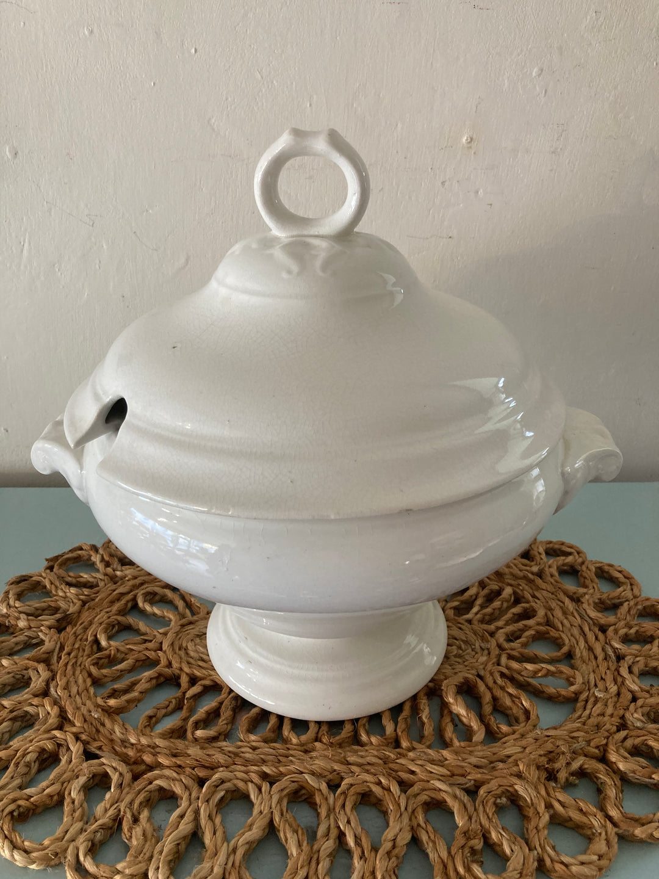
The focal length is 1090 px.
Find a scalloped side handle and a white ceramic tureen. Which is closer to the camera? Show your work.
Scalloped side handle: pixel (586, 453), depth ≈ 60.6 cm
White ceramic tureen: pixel (321, 453), depth ≈ 51.6 cm
Depths: 51.6 < 60.6
Closer: white ceramic tureen
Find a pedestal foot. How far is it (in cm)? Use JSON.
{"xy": [327, 659], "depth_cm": 62.5}
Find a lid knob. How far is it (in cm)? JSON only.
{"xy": [324, 150], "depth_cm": 57.5}
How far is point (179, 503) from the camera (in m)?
0.524
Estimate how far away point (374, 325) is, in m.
0.560
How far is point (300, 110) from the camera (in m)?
0.769
